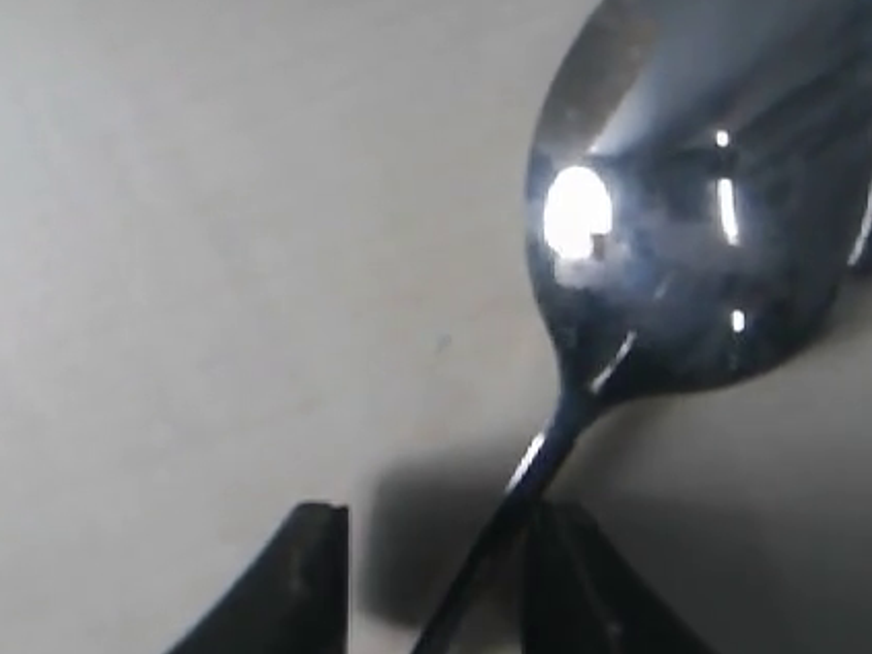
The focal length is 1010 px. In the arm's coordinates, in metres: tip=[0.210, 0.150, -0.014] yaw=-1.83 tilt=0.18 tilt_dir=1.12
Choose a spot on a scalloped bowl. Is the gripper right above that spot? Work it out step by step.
Scalloped bowl: at (736, 201)
Going straight down, the gripper lands at: (448, 546)
Gap right in the image ≈ 0.029 m
Gap up in the image ≈ 0.046 m
Image right, in the arm's axes = (cos(yaw), sin(yaw)) = (cos(-1.83), sin(-1.83)) = (-0.256, -0.967)
Image up, in the arm's axes = (-sin(yaw), cos(yaw)) = (0.967, -0.256)
Move = gap right * image right + gap up * image up = 0.029 * (-0.256, -0.967) + 0.046 * (0.967, -0.256) = (0.037, -0.040) m
Target = tip + move = (0.210, 0.150) + (0.037, -0.040) = (0.247, 0.110) m
Length of the move = sqrt(0.037^2 + (-0.040)^2) = 0.054 m
Lined up (within 0.02 m)? 0.054 >= 0.02, so no
